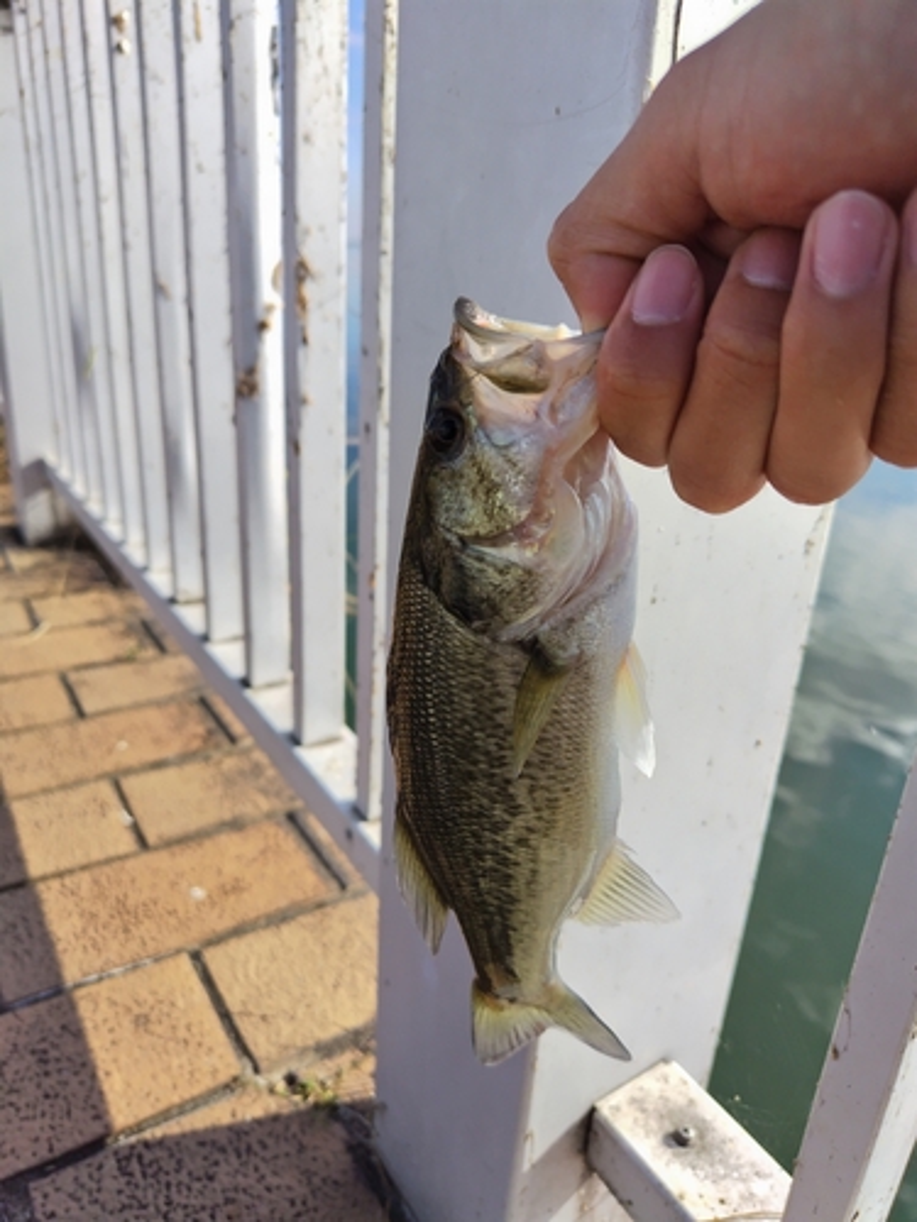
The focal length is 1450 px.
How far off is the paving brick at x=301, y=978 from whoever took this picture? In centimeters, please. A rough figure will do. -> 97
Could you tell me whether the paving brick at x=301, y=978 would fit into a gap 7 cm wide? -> no
